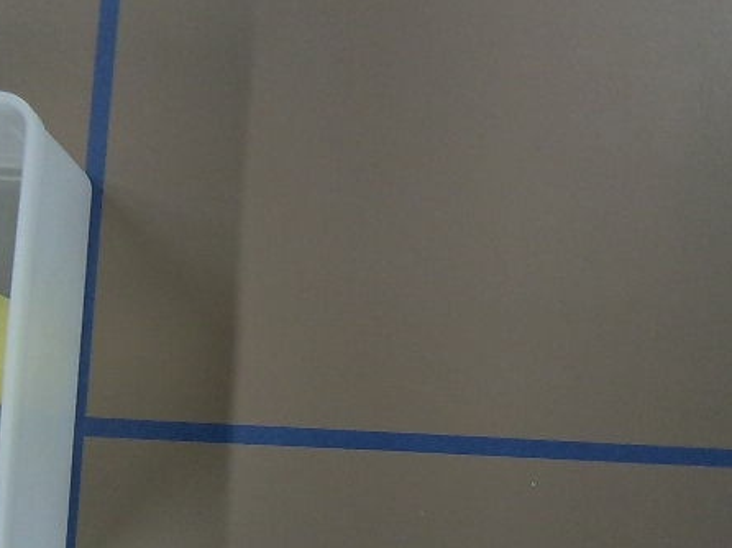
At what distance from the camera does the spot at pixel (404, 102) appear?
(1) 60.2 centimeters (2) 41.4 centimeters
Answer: (2) 41.4 centimeters
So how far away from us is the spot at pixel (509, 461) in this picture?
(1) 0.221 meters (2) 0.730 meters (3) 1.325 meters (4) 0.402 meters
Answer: (4) 0.402 meters
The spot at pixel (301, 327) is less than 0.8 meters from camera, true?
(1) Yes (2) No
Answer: (1) Yes
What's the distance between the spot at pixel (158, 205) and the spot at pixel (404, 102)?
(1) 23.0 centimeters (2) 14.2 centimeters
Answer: (2) 14.2 centimeters
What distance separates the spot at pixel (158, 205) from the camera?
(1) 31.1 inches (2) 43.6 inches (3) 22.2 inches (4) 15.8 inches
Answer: (4) 15.8 inches
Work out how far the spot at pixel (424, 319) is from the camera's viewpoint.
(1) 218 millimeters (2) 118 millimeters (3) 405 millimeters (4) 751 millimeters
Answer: (3) 405 millimeters
